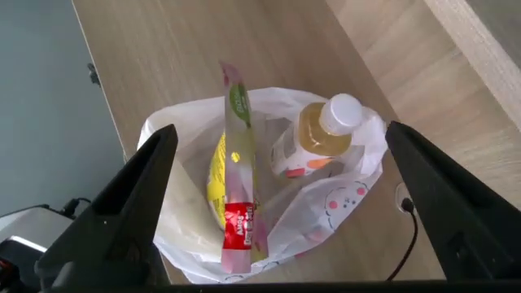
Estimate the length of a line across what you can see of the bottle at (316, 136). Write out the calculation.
Real span ≈ 6.3 cm
Edge pixels: (296, 120), (338, 155)
Span in the image = √((338 - 296)² + (155 - 120)²) = 55 px
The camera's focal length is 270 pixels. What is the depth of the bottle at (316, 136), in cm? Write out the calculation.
Depth = focal length × real span / span in the image = 270 × 6.3 / 55 = 30.9 cm
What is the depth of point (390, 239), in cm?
41.7
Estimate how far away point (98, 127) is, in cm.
103.1
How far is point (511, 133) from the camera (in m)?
0.343
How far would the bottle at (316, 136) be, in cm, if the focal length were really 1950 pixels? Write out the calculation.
Depth = focal length × real span / span in the image = 1950 × 6.3 / 55 = 223.4 cm
